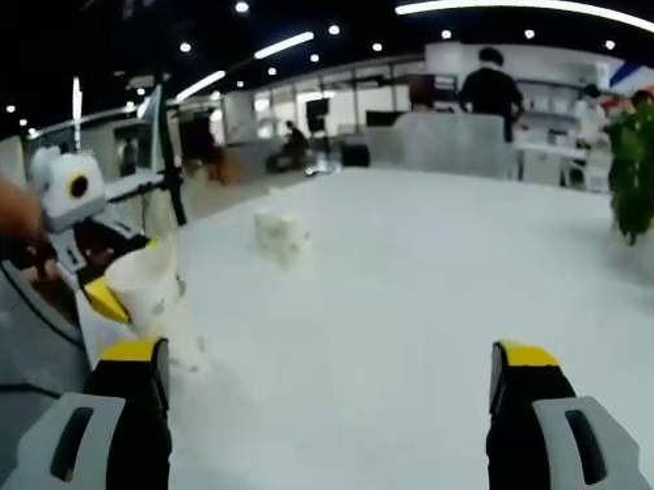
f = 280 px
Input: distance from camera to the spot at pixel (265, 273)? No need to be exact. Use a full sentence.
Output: The distance between the lens and the spot at pixel (265, 273) is 0.4m.
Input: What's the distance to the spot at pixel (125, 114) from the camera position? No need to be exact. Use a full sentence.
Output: The spot at pixel (125, 114) lies at roughly 4.4m from the camera.
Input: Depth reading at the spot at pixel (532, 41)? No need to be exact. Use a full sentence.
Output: The distance from the camera to the spot at pixel (532, 41) is 2.7m.
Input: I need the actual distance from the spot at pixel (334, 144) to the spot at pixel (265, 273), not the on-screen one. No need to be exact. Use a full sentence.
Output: Between the spot at pixel (334, 144) and the spot at pixel (265, 273), the distance is 5.8m.
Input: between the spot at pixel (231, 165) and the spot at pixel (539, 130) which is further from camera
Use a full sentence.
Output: Between the spot at pixel (231, 165) and the spot at pixel (539, 130), the more distant from the lens is the spot at pixel (231, 165).
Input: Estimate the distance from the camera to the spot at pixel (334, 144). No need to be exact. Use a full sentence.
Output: Looking through the camera, the spot at pixel (334, 144) is about 5.8m away.
